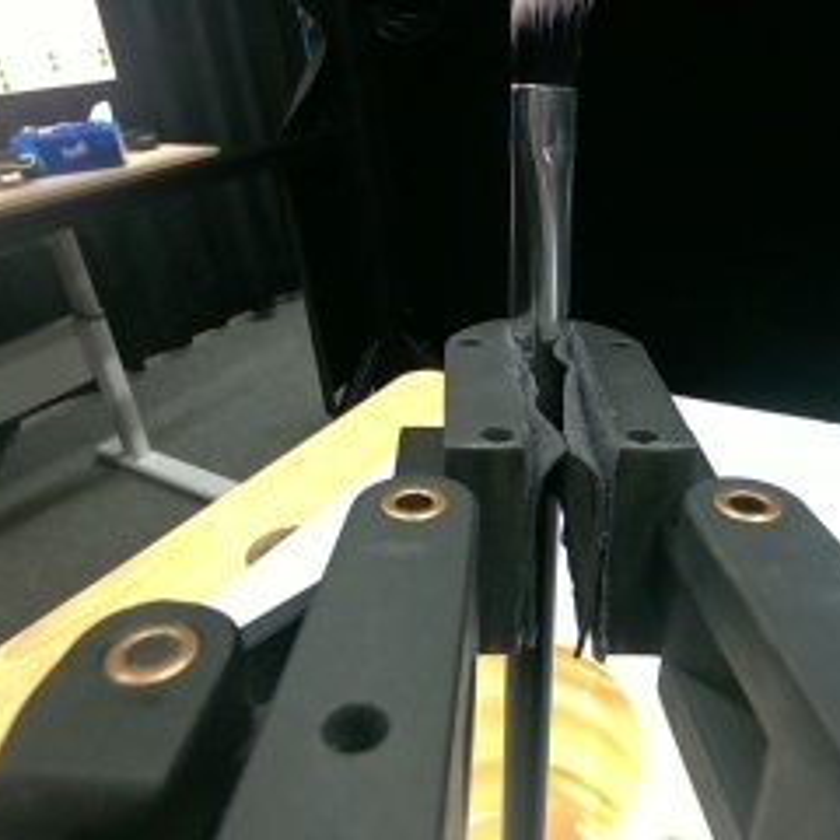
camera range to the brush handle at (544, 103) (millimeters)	100
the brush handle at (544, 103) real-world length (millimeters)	36
